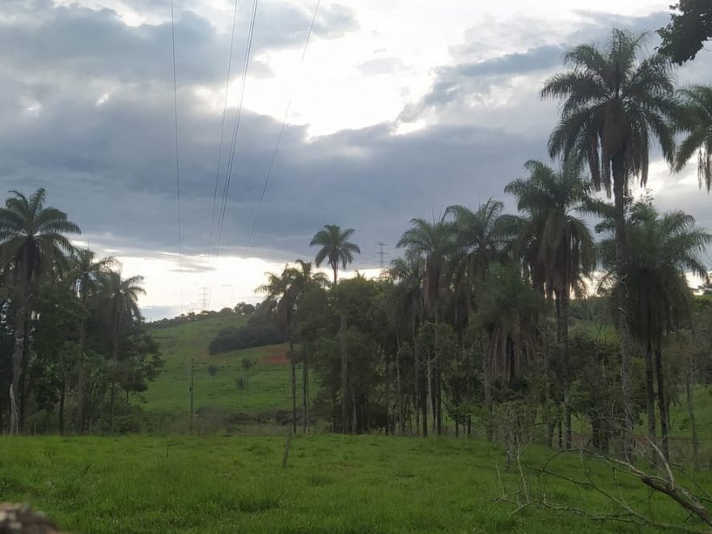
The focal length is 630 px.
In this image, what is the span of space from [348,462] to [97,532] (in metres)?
13.5

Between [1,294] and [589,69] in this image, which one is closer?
[589,69]

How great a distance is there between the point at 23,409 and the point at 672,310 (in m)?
46.8

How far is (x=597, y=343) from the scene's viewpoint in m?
42.3

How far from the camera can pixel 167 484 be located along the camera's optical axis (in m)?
13.4

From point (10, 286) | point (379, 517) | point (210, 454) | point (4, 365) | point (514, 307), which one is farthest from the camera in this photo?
point (4, 365)

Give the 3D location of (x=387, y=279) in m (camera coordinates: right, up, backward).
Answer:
(2.79, -1.10, -54.85)

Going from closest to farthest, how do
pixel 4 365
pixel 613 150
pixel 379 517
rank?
1. pixel 379 517
2. pixel 613 150
3. pixel 4 365

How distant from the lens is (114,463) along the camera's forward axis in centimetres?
1763

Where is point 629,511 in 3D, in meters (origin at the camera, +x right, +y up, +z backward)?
(4.06, -3.64, -9.36)

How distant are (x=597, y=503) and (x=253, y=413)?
187 feet

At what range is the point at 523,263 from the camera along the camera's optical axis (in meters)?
38.5

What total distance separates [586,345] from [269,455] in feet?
90.9

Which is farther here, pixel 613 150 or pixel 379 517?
pixel 613 150

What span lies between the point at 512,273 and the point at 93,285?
34.9 meters

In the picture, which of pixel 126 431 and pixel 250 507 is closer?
pixel 250 507

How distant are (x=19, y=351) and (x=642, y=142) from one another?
3802cm

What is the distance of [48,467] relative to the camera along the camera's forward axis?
16287 millimetres

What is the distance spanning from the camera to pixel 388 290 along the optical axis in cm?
5166

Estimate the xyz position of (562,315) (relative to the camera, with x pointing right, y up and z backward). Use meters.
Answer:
(11.79, -2.79, -35.89)

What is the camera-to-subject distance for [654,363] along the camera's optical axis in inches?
1561

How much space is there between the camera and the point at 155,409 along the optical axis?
6772cm

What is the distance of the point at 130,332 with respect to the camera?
59.2 meters
